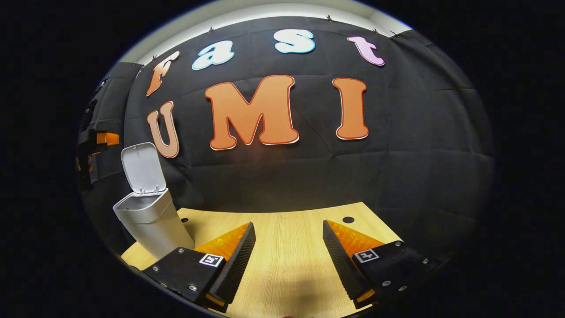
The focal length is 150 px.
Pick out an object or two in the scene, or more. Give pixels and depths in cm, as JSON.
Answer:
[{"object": "table", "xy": [286, 247], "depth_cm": 41.7}]

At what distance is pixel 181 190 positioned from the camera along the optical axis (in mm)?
617

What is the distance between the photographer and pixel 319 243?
1.374 feet

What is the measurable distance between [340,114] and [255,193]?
1.758 ft

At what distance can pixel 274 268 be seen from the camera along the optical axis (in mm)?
314

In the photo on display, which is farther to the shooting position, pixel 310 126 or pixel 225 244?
pixel 310 126

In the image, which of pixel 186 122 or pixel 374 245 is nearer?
pixel 374 245

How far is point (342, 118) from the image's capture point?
0.519 metres

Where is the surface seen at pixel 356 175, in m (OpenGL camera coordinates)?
(0.343, -0.067, -0.597)

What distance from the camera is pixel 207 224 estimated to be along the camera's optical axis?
548mm

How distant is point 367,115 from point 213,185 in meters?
0.797

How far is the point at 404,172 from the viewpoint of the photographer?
57.7 centimetres

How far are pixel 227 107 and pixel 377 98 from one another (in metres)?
0.674

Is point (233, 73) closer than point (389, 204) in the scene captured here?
Yes

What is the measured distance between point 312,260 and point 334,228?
353mm

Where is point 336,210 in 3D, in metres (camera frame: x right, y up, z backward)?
(0.260, -0.264, -0.618)

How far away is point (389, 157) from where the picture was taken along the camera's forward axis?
0.566 meters

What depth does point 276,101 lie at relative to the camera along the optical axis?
499 mm
